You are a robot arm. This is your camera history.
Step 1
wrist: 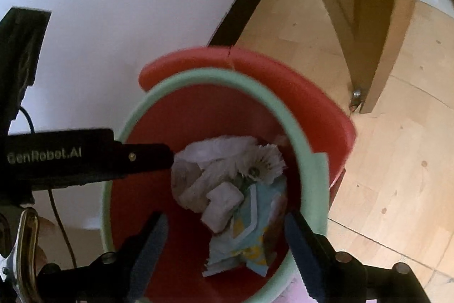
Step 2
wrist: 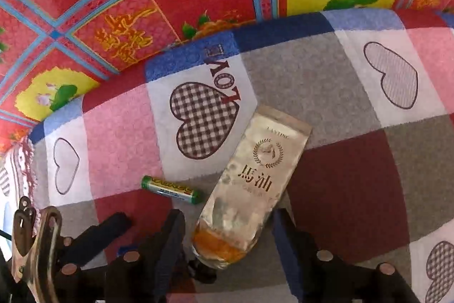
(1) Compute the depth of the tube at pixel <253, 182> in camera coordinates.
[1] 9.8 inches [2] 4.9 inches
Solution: 2
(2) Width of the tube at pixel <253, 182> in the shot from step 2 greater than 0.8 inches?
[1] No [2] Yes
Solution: 2
